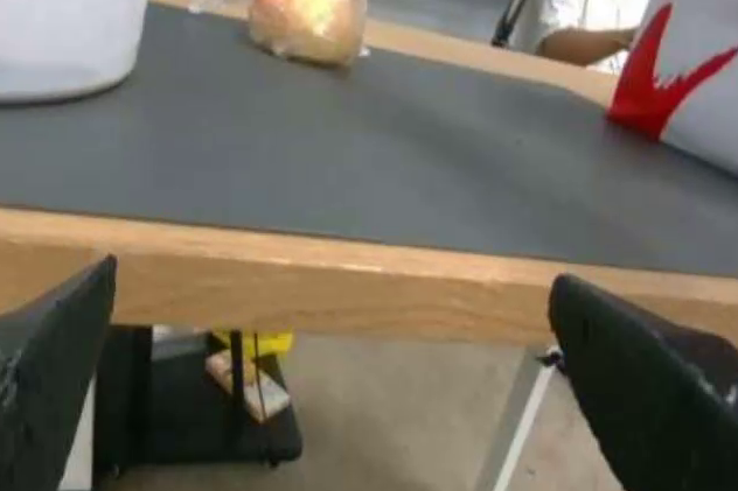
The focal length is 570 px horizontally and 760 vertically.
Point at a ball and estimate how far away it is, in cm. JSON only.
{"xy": [310, 2], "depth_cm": 43.5}
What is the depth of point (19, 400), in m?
0.090
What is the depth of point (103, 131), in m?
0.249
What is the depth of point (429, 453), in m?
1.410
